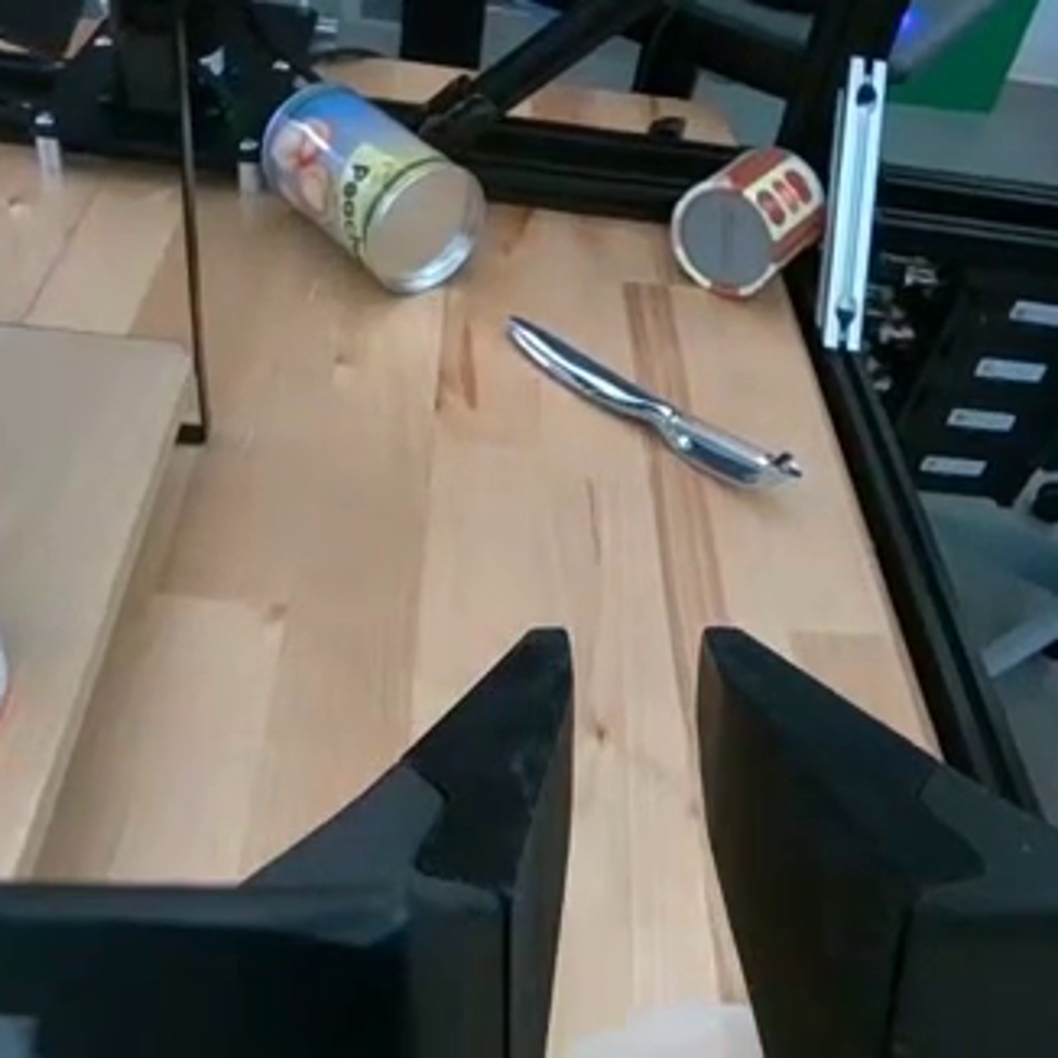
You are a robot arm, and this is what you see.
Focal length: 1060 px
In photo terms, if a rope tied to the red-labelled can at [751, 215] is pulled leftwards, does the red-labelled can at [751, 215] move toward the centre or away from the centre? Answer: toward the centre
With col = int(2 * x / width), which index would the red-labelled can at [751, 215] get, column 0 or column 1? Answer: column 1
